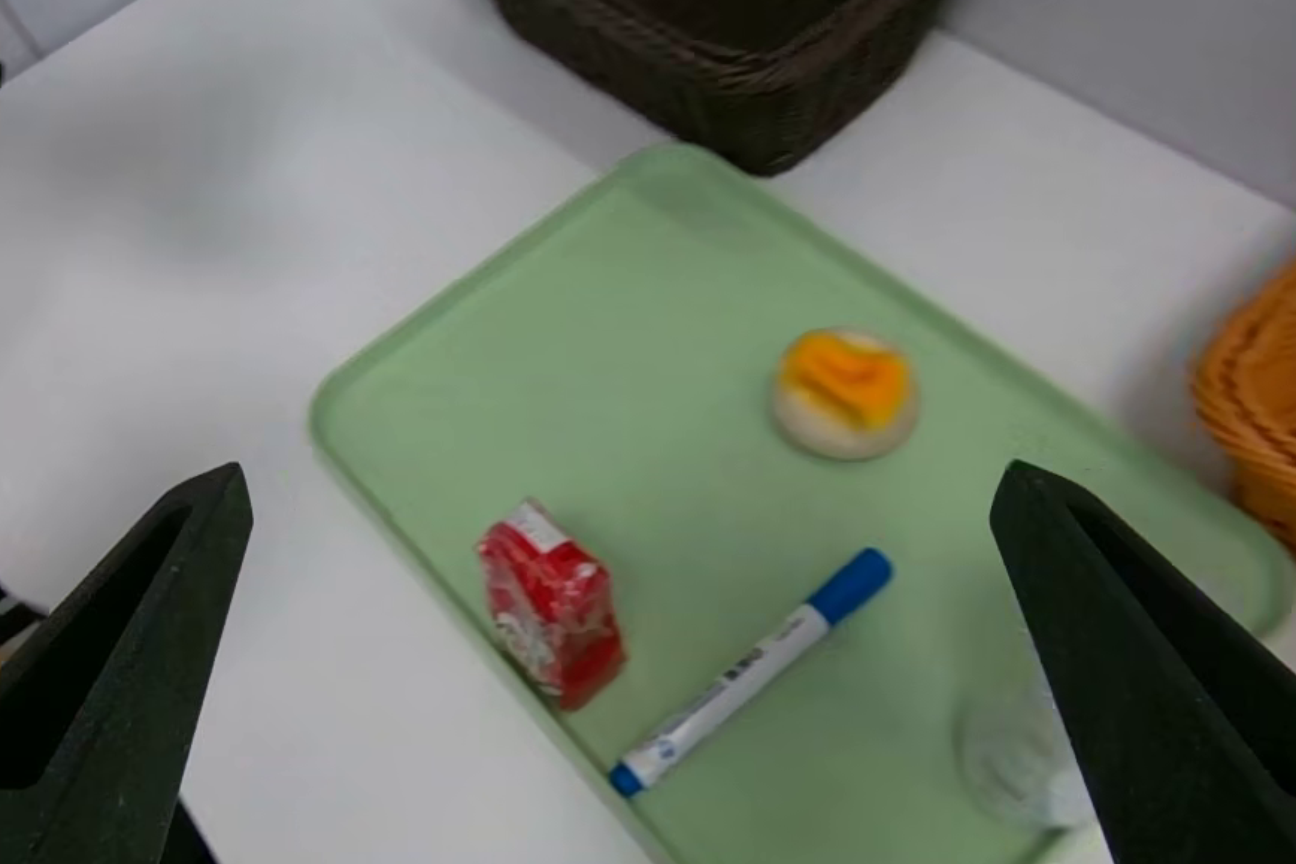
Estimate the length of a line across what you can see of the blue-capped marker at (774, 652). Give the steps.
True size ≈ 14.6 cm
Edges: (616, 789), (884, 558)
Apparent size = sqrt((884 - 616)^2 + (789 - 558)^2) = 354 px
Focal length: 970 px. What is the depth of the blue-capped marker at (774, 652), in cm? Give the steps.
Depth = focal length * true size / apparent size = 970 * 14.6 / 354 = 40.0 cm
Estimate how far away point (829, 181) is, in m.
0.524
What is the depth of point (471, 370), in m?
0.504
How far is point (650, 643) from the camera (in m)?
0.418
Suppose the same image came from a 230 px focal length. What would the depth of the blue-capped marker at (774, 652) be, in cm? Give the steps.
Depth = focal length * true size / apparent size = 230 * 14.6 / 354 = 9.5 cm
